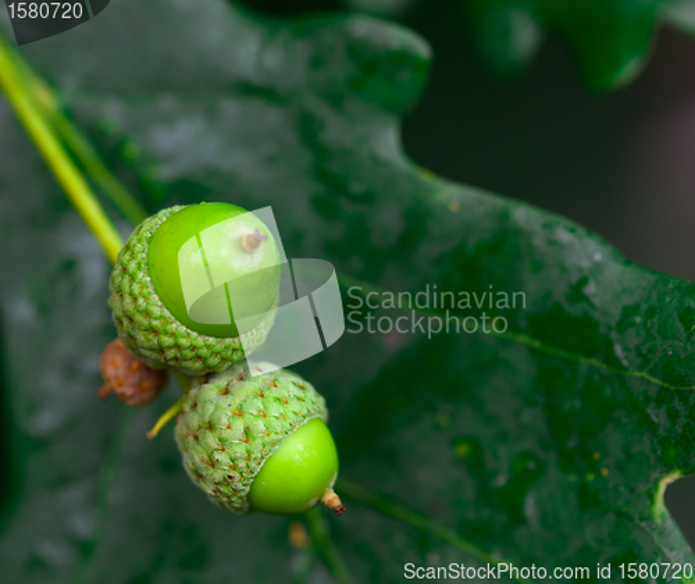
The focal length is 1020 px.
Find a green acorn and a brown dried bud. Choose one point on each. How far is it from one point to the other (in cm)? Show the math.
Green acorn: pixel (203, 274), depth ≈ 9.0 cm
Brown dried bud: pixel (129, 377), depth ≈ 10.1 cm
Gap across the image ≈ 1.3 cm
Depth gap = 10.1 - 9.0 = 1.1 cm
Straight-line distance = √(gap across the image² + depth gap²) = √(1.3² + 1.1²) = 1.7 cm
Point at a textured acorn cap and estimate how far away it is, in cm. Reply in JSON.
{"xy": [159, 320], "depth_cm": 9.3}
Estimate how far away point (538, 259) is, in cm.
10.9
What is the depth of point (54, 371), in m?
0.13
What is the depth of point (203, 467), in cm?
9.5
